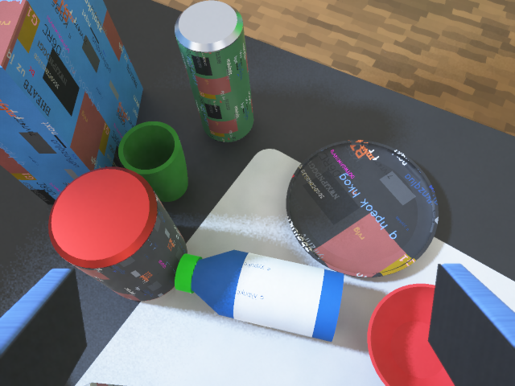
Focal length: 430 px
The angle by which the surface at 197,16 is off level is 0 degrees.
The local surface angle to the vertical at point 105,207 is 90 degrees.
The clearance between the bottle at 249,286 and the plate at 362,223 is 0.9 cm.
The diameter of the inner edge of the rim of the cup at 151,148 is 4.3 cm.
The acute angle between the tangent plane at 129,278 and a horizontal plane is 90 degrees.
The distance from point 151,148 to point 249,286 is 16.2 cm.
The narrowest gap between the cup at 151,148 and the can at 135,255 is 1.5 cm.
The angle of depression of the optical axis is 64 degrees.
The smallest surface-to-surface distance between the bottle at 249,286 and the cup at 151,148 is 6.2 cm.
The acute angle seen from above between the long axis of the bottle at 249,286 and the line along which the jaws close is 14 degrees.
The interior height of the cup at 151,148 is 6.7 cm.
